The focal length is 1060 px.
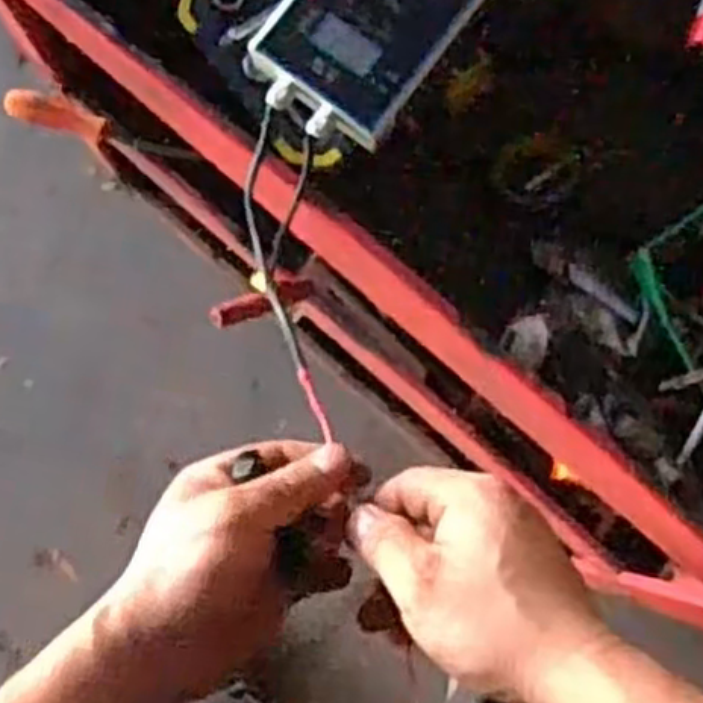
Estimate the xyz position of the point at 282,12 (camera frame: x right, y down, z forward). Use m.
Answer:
(-0.040, -0.196, 0.595)

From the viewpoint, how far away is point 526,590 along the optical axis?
1.381ft

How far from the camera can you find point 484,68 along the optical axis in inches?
25.90

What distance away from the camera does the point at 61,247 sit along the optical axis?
1341 millimetres

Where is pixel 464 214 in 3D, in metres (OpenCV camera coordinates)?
(0.072, -0.088, 0.670)

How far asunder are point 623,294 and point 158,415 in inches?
31.55

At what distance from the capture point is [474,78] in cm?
66.0

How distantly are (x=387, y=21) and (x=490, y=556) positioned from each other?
1.049 ft

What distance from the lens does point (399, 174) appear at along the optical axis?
2.202 ft

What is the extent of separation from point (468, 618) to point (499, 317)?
10.39 inches

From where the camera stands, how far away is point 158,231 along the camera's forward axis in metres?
1.334

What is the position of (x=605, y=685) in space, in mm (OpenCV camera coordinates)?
(90, 118, 395)

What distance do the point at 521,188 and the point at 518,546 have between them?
29.8 centimetres

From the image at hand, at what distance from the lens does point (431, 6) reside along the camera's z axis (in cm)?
60.0

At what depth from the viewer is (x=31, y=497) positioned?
4.219ft

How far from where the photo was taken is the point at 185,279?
133.5cm
